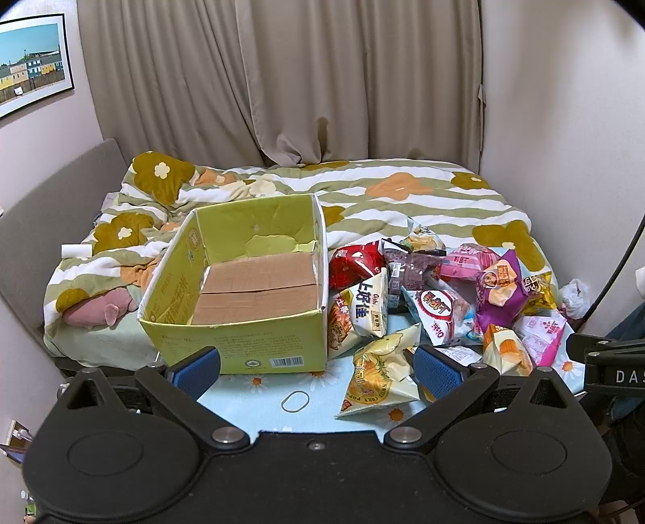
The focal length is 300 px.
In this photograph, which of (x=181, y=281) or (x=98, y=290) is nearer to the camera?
(x=181, y=281)

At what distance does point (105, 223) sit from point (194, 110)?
791 mm

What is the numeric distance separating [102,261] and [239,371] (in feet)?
2.505

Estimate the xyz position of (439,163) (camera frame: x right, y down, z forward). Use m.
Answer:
(0.660, -0.636, 1.446)

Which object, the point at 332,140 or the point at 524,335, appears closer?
the point at 524,335

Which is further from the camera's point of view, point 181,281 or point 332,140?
point 332,140

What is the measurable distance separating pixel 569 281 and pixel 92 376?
1306mm

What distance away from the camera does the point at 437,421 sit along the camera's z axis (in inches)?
2.59

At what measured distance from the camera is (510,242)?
86.4 cm

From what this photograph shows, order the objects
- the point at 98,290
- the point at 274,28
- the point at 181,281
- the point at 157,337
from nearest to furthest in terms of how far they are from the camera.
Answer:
the point at 157,337 → the point at 181,281 → the point at 98,290 → the point at 274,28

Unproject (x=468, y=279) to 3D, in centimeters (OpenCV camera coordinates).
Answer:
(25.5, -0.2, 46.2)

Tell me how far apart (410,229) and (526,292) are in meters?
0.258

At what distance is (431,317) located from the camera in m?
0.384

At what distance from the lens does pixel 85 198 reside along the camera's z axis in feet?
3.618

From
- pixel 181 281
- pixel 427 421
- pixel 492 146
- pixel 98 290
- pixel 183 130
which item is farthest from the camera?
pixel 183 130

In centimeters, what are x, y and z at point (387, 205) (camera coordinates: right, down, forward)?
(26.4, -28.1, 108.6)

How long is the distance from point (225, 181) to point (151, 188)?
1.180ft

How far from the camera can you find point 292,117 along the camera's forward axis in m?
1.377

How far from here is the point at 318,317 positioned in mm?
338

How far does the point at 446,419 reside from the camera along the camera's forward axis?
0.066 metres

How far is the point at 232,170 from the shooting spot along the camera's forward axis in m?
1.528

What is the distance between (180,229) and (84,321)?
63.6 cm

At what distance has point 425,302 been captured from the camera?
0.406 meters
